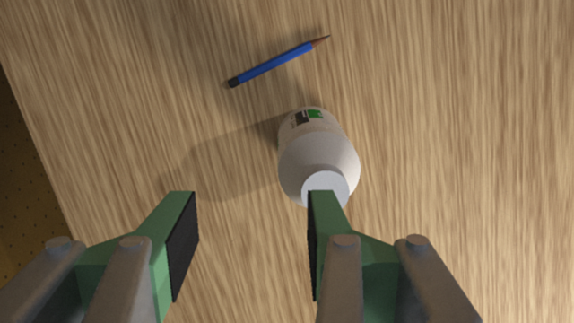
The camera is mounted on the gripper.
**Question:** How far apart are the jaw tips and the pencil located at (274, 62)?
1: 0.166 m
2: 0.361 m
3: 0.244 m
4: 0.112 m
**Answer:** 3

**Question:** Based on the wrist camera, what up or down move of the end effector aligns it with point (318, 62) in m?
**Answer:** up: 0.019 m

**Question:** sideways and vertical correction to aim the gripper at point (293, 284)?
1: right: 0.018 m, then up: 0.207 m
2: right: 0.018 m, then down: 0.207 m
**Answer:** 2

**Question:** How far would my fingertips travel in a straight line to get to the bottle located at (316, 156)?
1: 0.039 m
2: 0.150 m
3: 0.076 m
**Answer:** 2

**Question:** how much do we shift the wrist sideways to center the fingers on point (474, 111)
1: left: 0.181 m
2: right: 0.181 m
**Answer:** 2

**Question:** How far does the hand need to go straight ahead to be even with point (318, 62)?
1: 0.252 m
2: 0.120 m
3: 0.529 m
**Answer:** 1

